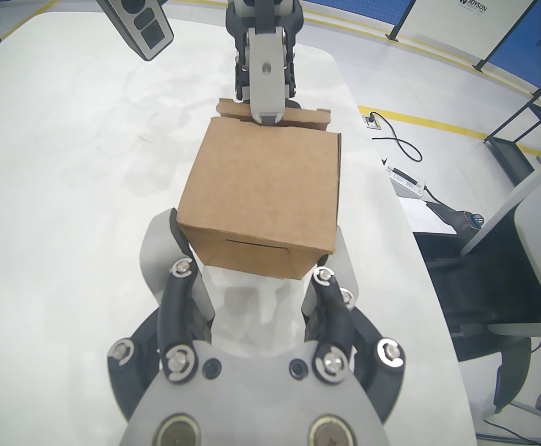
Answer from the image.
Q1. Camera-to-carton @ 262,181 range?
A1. approximately 0.105 metres

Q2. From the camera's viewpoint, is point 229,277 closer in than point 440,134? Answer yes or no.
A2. yes

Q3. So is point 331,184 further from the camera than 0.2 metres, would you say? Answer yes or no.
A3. no

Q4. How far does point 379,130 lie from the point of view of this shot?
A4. approximately 1.341 metres

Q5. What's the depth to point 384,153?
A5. approximately 1.243 metres

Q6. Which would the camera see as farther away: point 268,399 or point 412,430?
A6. point 412,430

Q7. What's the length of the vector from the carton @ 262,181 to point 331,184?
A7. approximately 0.036 metres

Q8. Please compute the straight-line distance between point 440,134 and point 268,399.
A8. approximately 2.125 metres

